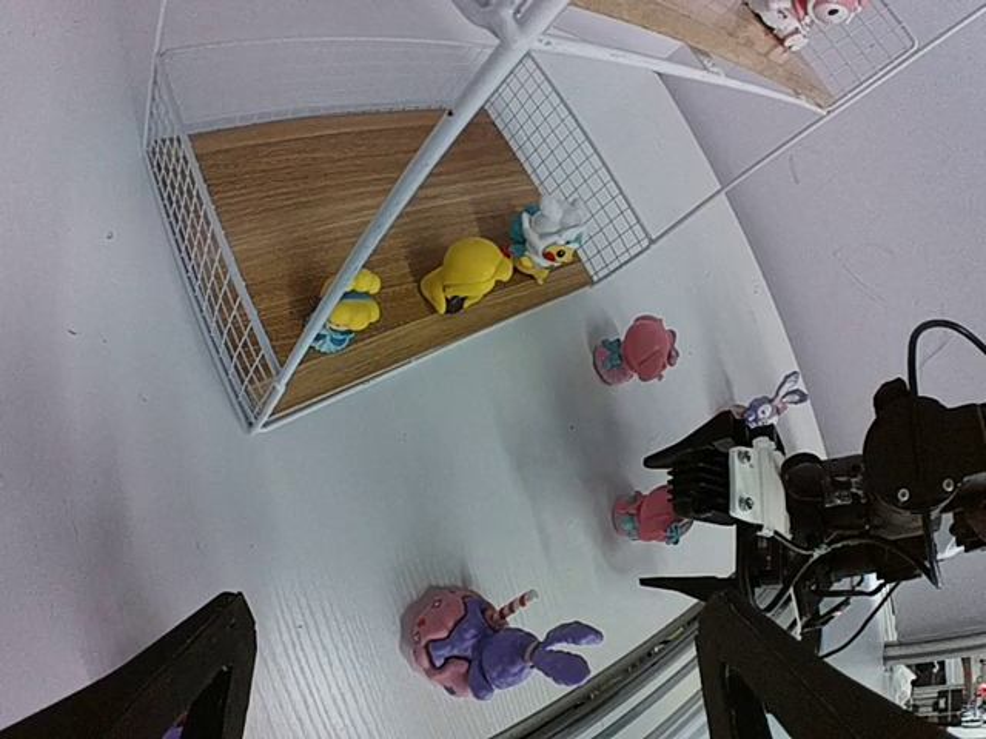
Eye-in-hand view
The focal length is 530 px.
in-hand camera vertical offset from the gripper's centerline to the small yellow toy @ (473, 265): 1.0 cm up
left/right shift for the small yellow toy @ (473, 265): 0.3 cm left
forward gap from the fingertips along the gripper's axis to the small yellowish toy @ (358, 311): 17.2 cm
